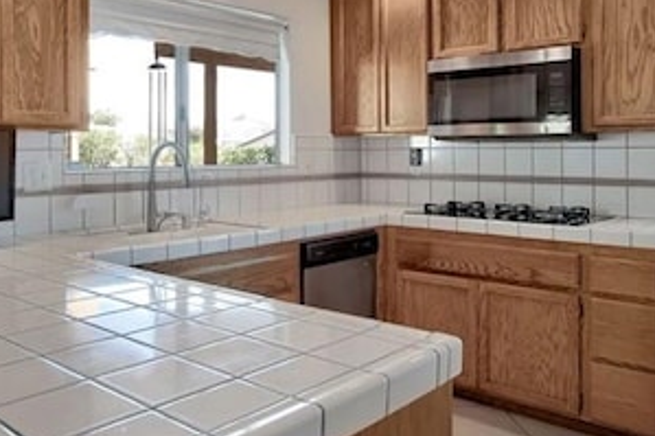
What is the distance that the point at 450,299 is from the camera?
3.25 m

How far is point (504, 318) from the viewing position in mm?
3129

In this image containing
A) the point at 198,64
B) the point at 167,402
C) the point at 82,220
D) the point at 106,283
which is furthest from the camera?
the point at 198,64

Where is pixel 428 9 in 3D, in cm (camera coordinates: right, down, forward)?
(55, -116, 352)

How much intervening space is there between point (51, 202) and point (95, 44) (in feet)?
2.50

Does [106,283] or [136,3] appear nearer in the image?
[106,283]

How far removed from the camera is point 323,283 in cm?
305

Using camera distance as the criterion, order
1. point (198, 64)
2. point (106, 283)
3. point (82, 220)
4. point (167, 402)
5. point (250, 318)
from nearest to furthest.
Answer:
point (167, 402), point (250, 318), point (106, 283), point (82, 220), point (198, 64)

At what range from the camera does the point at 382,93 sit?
375 cm

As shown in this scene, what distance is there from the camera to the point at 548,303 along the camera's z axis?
118 inches

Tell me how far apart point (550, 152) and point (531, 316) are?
0.94 meters

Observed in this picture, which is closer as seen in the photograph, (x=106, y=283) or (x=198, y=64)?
(x=106, y=283)

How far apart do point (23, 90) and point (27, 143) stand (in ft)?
1.56

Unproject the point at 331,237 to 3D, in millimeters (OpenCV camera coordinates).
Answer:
(7, 82, 3100)

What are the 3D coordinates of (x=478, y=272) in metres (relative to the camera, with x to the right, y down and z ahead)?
(0.70, 0.24, 3.17)

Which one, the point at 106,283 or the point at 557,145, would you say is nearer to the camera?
the point at 106,283

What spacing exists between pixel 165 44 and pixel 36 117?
1.11 metres

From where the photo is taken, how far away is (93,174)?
2791mm

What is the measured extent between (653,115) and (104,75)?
97.7 inches

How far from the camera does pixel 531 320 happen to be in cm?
305

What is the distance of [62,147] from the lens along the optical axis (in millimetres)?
2664

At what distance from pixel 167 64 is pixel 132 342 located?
2.27 m

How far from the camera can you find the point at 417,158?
13.0ft
